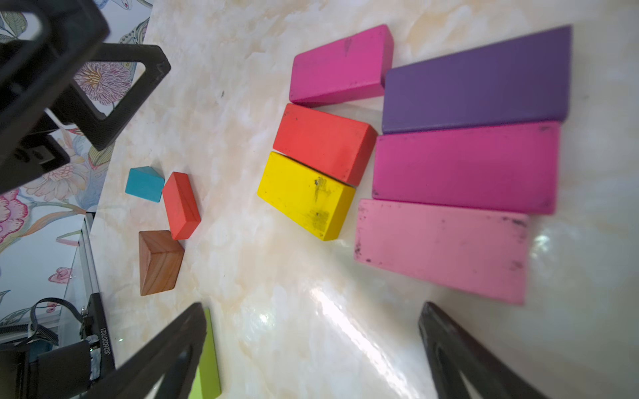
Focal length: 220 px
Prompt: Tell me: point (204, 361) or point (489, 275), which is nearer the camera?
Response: point (489, 275)

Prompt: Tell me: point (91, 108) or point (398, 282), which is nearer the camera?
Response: point (398, 282)

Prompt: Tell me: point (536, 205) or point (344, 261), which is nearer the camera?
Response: point (536, 205)

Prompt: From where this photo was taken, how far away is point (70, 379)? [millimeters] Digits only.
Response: 288

